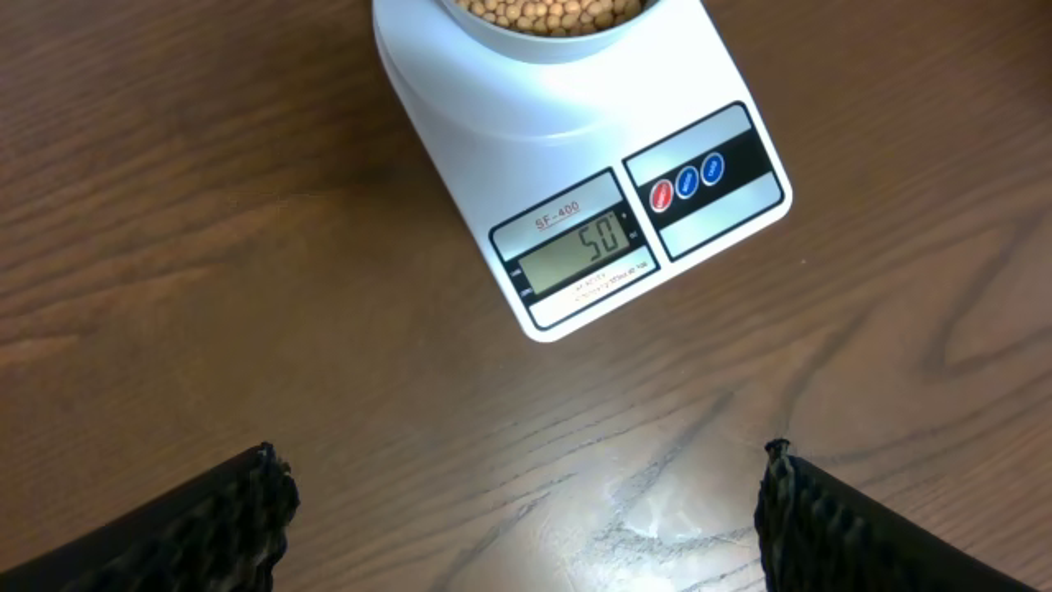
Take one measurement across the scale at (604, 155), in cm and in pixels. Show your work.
Physical size ≈ 15.1 cm
Edge pixels: (444, 182), (718, 36)
Apparent size = √((718 − 444)² + (182 − 36)²) = 310 px
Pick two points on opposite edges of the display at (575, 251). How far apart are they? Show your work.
Physical size ≈ 5.2 cm
Edge pixels: (526, 277), (621, 228)
Apparent size = √((621 − 526)² + (277 − 228)²) = 107 px
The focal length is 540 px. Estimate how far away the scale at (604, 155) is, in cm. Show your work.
Depth = focal length × physical size ÷ apparent size = 540 × 15.1 ÷ 310 = 26.3 cm
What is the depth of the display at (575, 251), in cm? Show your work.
Depth = focal length × physical size ÷ apparent size = 540 × 5.2 ÷ 107 = 26.2 cm
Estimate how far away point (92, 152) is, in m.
0.265
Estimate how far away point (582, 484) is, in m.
0.271
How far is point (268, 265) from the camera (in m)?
0.267
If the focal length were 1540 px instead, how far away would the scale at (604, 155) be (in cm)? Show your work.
Depth = focal length × physical size ÷ apparent size = 1540 × 15.1 ÷ 310 = 75.0 cm
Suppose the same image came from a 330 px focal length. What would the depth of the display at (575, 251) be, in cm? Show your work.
Depth = focal length × physical size ÷ apparent size = 330 × 5.2 ÷ 107 = 16.0 cm
